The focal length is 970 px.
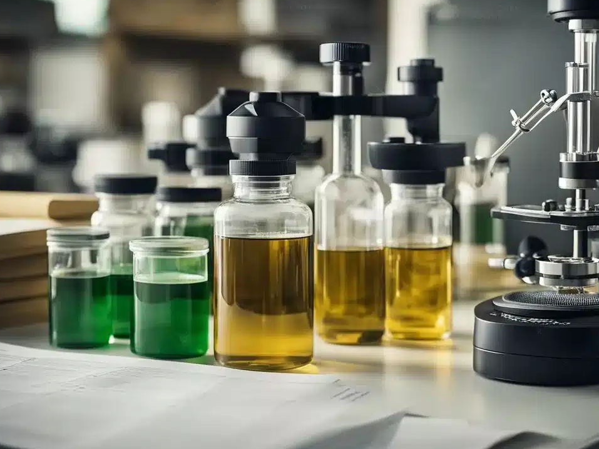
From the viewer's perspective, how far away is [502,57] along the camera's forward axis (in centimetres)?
225

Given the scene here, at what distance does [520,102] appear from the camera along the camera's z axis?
7.31 feet

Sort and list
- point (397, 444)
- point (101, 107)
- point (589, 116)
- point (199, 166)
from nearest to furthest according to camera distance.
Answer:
point (397, 444) < point (589, 116) < point (199, 166) < point (101, 107)

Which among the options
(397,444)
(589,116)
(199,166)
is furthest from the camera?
(199,166)

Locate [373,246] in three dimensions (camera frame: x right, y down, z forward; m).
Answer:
(0.09, 0.03, 1.13)

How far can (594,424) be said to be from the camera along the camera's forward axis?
0.79 meters

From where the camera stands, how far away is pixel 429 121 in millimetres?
1176

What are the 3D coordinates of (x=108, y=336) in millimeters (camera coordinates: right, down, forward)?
(-219, 129, 1130)

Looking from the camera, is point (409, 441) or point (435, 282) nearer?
point (409, 441)

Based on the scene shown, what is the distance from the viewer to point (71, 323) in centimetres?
111

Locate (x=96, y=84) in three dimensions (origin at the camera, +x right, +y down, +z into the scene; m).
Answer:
(-0.71, -0.49, 3.44)

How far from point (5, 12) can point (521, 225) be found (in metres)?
2.34

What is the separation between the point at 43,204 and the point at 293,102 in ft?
1.44

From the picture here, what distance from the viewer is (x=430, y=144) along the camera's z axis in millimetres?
1119

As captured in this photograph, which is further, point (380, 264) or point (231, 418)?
point (380, 264)

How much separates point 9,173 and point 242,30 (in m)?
1.02

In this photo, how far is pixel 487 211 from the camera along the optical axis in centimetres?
159

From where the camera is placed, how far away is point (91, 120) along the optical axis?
346cm

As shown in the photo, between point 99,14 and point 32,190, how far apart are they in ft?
2.28

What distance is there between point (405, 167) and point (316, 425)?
0.46 m

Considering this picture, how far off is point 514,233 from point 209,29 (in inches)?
71.8

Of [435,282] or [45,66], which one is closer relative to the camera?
[435,282]

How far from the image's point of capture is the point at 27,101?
368cm
